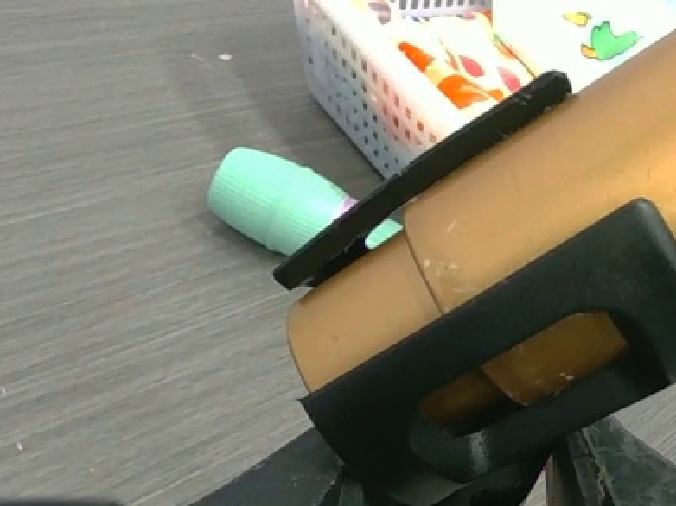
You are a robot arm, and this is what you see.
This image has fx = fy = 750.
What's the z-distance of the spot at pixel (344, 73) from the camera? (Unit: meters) About 0.428 meters.
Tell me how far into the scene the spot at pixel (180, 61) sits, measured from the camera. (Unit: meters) It's roughly 0.500 meters from the lens.
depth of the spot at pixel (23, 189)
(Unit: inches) I'd estimate 15.6 inches.
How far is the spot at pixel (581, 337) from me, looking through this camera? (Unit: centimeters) Close to 7.8 centimeters.
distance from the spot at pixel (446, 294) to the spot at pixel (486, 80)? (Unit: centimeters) ~42.8 centimeters
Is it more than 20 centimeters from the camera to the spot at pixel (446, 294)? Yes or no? no
